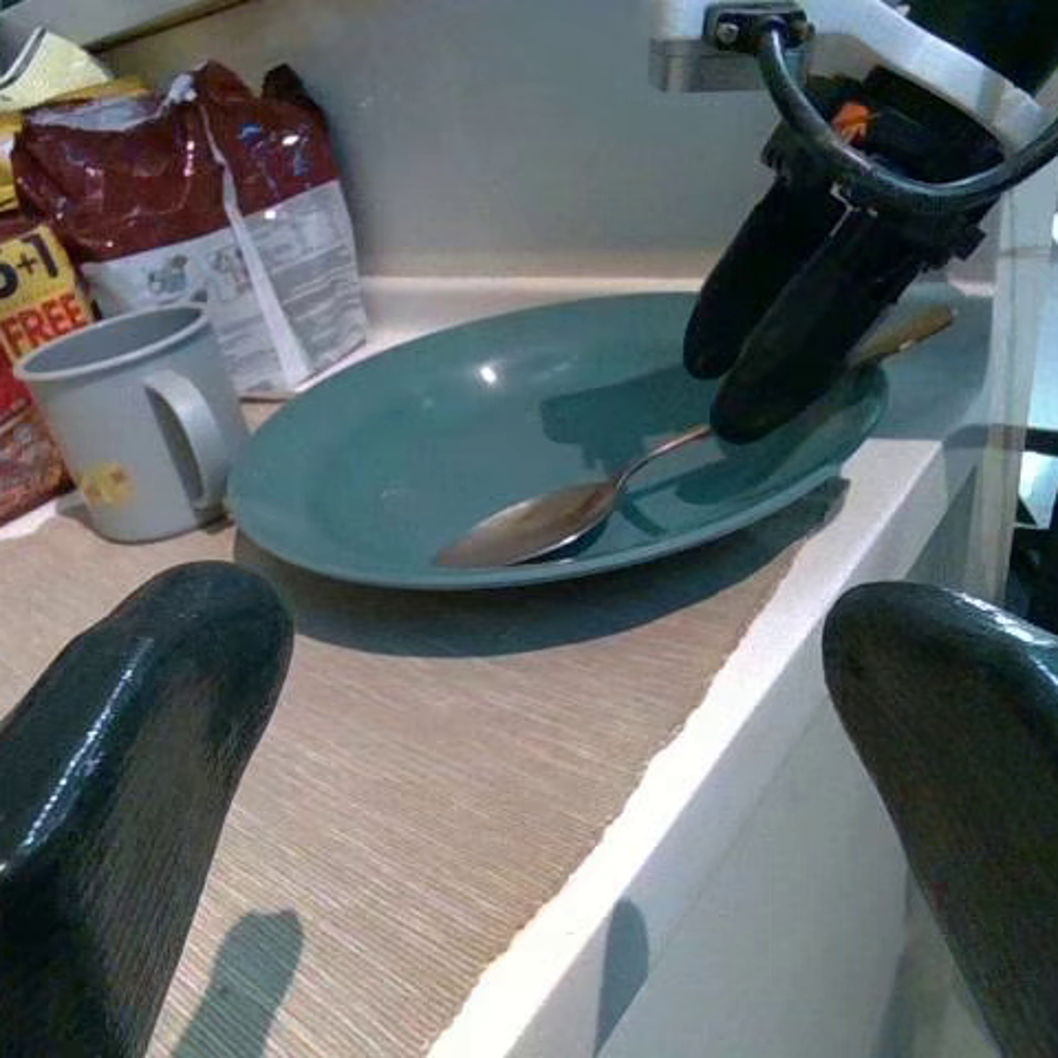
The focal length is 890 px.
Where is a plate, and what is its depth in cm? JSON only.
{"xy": [479, 417], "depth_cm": 38.6}
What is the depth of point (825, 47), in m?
0.213
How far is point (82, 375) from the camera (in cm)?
32.7
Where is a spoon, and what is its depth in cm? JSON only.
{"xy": [538, 527], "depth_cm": 29.5}
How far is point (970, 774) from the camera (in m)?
0.076
